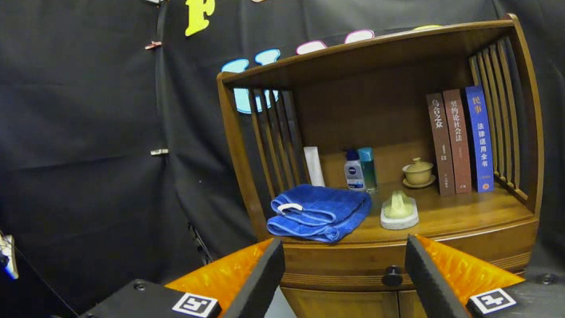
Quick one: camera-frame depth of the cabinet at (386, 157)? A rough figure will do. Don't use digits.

seven hundred nine millimetres

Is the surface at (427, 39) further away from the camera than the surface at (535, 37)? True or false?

false

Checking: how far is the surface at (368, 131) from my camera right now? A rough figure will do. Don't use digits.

seven hundred seventeen millimetres

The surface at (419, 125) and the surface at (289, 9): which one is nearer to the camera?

the surface at (419, 125)

